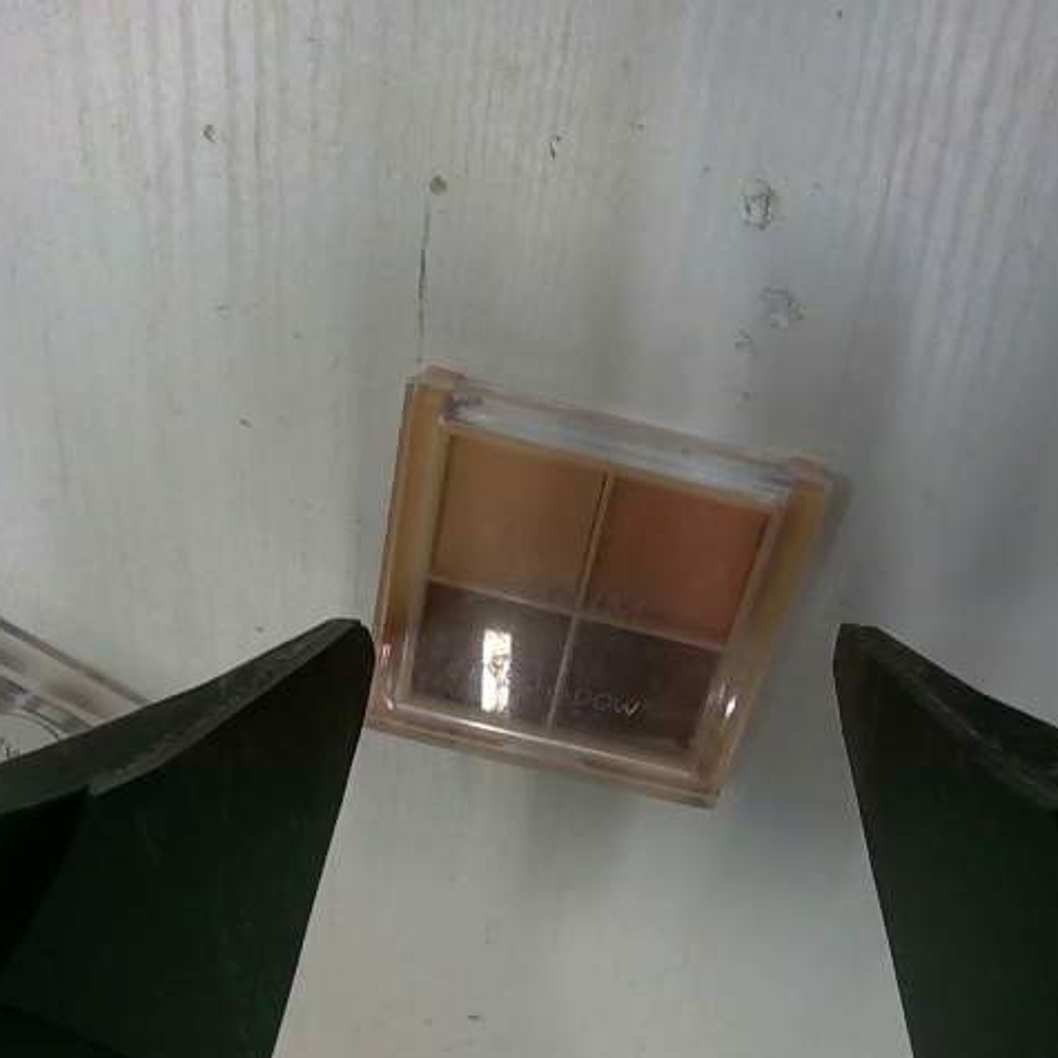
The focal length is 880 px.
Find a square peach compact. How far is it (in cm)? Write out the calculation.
Position in the image: (593, 569)
Endpoints: (386, 544), (771, 639)
Size in pixels = √((771 − 386)² + (639 − 544)²) = 397 px
True size ≈ 6.9 cm
Depth = focal length × true size ÷ size in pixels = 880 × 6.9 ÷ 397 = 15.3 cm
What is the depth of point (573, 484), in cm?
14.4
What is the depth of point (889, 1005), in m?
0.198
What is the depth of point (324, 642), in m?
0.133
